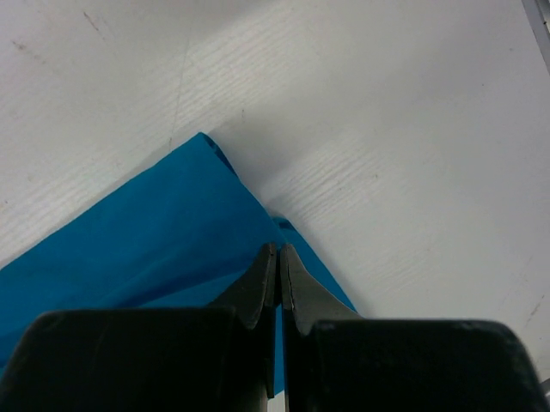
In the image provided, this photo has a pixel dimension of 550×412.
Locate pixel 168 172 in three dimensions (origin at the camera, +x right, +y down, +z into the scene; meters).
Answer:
(-0.071, -0.024, 0.211)

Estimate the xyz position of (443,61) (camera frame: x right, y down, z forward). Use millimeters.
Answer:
(102, -95, 212)

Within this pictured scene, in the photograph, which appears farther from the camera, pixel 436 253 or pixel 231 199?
pixel 436 253

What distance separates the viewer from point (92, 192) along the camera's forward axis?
21.3 centimetres

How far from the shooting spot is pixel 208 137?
0.210 m

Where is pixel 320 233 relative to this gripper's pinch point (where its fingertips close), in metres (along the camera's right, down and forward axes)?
(0.028, -0.002, 0.085)

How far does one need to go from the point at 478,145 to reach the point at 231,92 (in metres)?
0.169

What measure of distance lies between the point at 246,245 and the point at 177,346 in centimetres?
19.2

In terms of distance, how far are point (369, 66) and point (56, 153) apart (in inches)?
7.88

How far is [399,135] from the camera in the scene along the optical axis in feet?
0.728

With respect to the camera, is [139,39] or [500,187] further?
[500,187]

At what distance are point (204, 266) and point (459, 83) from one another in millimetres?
205

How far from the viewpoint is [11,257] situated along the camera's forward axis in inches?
8.67

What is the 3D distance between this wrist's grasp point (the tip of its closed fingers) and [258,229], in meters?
0.074

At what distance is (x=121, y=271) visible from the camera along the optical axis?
219 mm

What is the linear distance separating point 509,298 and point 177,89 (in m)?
0.288

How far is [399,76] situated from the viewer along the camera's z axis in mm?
212

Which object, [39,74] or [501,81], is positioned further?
[501,81]

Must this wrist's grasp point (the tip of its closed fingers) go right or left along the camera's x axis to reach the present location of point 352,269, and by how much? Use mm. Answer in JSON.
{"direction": "right", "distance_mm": 52}

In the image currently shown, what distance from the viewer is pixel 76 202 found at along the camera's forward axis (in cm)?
21.4

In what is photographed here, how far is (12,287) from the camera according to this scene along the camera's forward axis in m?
0.216

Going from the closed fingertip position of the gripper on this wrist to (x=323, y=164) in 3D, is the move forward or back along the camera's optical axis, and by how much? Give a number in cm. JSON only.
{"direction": "forward", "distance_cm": 7.3}

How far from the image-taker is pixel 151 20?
0.191m

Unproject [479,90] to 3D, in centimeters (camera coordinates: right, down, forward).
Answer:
(13.0, -7.9, 21.9)

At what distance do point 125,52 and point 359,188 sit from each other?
16.6 centimetres
